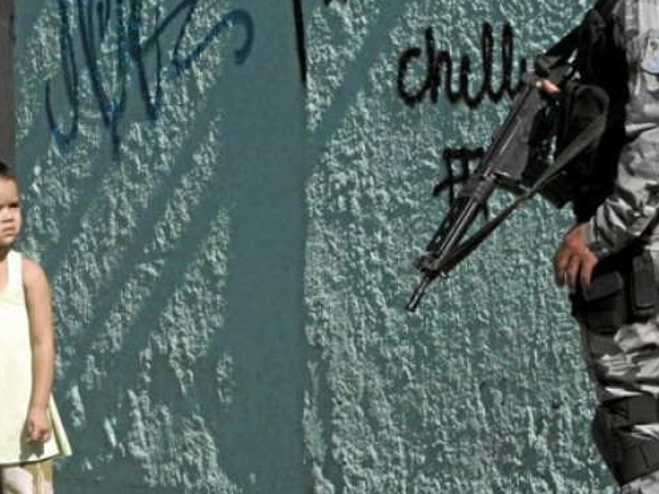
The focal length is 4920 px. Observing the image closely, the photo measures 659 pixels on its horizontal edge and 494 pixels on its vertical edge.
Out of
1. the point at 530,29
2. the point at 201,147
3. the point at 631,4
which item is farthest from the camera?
the point at 201,147

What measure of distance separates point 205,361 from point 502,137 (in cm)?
393

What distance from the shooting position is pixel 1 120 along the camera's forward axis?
19539 millimetres

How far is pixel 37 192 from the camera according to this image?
1539 cm

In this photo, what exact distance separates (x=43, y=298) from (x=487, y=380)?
4.68ft

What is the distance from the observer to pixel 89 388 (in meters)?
15.0

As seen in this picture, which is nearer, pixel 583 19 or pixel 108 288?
pixel 583 19

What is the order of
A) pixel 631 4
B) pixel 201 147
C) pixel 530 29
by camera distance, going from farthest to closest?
pixel 201 147 > pixel 530 29 > pixel 631 4

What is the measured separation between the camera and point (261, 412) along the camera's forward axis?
538 inches

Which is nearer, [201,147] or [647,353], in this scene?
[647,353]

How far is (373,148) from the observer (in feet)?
42.2

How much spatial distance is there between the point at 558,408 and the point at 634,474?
6.67ft

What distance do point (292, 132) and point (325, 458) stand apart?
906 millimetres

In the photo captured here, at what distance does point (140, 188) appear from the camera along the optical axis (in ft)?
47.8

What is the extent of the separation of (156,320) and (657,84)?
5014 mm

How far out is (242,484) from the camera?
13.8 m

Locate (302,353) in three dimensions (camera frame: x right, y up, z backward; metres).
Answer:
(-0.07, -0.29, -13.33)

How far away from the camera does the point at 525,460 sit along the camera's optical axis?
1206cm

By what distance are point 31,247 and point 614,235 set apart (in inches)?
235

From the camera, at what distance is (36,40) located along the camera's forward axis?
607 inches

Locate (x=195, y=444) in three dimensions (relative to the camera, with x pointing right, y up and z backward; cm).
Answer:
(-39, -57, -1419)

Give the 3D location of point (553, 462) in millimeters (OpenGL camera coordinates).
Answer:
(542, -523, -11919)
